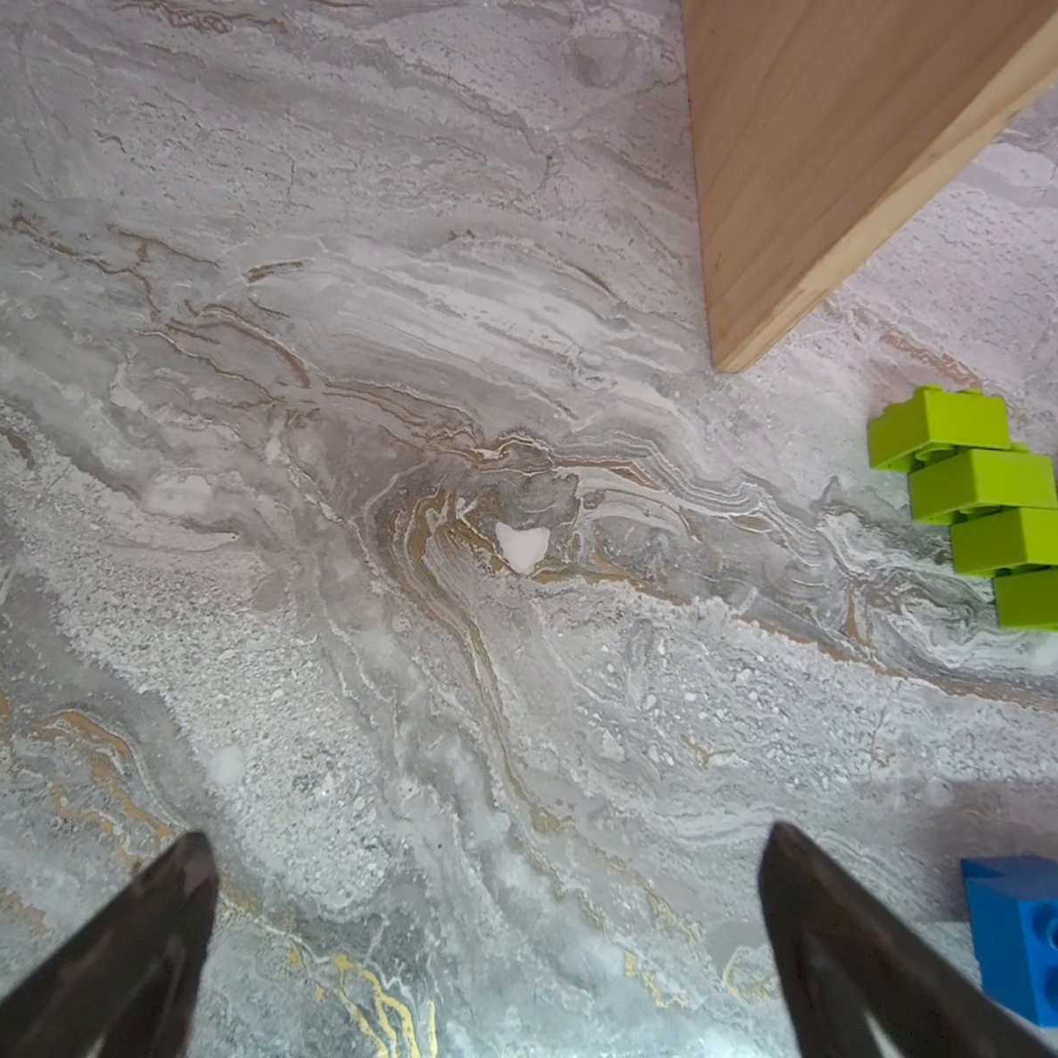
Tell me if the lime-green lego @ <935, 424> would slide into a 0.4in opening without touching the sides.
no

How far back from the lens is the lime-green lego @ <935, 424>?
21.9cm

